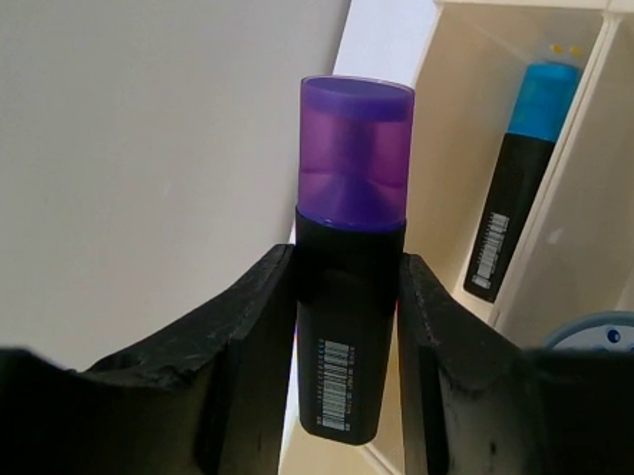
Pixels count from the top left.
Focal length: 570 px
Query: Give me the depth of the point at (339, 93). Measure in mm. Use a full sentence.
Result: Seen from the camera, the point at (339, 93) lies at a depth of 115 millimetres.
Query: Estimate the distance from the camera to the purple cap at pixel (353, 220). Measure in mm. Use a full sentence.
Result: The distance from the camera to the purple cap at pixel (353, 220) is 126 millimetres.
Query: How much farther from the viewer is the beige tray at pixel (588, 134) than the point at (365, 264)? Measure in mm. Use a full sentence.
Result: From the camera, the beige tray at pixel (588, 134) is more distant than the point at (365, 264) by 33 millimetres.
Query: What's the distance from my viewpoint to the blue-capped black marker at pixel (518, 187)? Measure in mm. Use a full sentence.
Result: The z-distance from the camera to the blue-capped black marker at pixel (518, 187) is 231 millimetres.
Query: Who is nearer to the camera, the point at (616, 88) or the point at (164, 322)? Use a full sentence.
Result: Comparing how far the point at (616, 88) and the point at (164, 322) are from the camera, the nearer is the point at (616, 88).
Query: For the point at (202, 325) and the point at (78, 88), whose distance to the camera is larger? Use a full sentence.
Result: Ranking the point at (202, 325) and the point at (78, 88) by depth, the farther comes out as the point at (78, 88).
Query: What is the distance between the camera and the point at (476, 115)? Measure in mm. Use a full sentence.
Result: The point at (476, 115) lies at roughly 237 millimetres from the camera.
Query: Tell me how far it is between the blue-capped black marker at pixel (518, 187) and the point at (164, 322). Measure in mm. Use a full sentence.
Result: Between the blue-capped black marker at pixel (518, 187) and the point at (164, 322), the distance is 230 millimetres.
